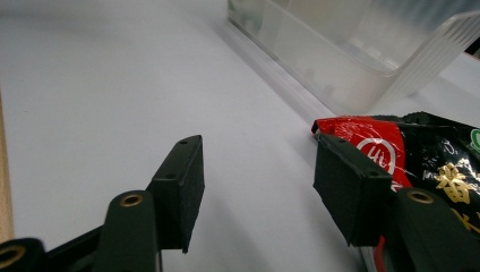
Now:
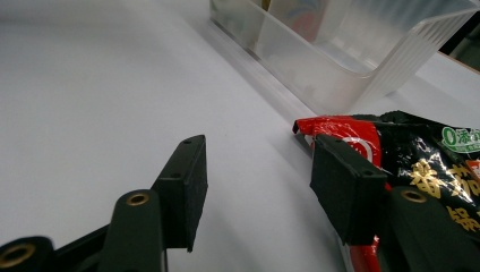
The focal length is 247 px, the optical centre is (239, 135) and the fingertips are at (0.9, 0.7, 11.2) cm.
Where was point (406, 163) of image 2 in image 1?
[432, 166]
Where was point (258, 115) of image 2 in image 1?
[276, 114]
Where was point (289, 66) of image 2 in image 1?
[308, 65]
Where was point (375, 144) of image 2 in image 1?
[398, 145]
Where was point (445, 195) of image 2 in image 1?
[475, 200]
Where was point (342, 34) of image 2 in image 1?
[361, 34]
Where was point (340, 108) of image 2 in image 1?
[360, 108]
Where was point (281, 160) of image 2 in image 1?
[300, 160]
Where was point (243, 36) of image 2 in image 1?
[261, 36]
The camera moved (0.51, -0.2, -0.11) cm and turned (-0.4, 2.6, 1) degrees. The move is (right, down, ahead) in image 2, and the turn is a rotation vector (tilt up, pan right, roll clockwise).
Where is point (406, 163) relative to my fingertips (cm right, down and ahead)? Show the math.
Match in image 1: (432, 166)
Lens distortion: small
Corrected for the turn = (432, 166) rotated by (0.4, -2.6, -1) degrees = (415, 160)
Shift in x = 415 − 406 = 9 px, too small to triangulate
Depth by eye ≈ 16.0 cm
Right of the camera ≈ 11.0 cm
Down from the camera ≈ 1.8 cm
Offset = (right, down, depth) − fingertips = (11.0, 1.8, 16.0) − (0.9, 0.7, 11.2) = (10.1, 1.1, 4.8) cm
Between the fingers? no
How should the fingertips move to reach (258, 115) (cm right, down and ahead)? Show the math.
Match in image 1: (276, 114)
Lens distortion: small
Corrected for the turn = (276, 114) rotated by (0.4, -2.6, -1) degrees = (264, 112)
Shift in x = 264 − 258 = 6 px, too small to triangulate
Depth by eye ≈ 20.9 cm
Right of the camera = (x − centre x) × depth / focal length = (258 − 239) × 20.9 / 247 = 1.6 cm
Down from the camera = (y − centre y) × depth / focal length = (115 − 135) × 20.9 / 247 = -1.7 cm
Offset = (right, down, depth) − fingertips = (1.6, -1.7, 20.9) − (0.9, 0.7, 11.2) = (0.7, -2.4, 9.7) cm
Between the fingers? no
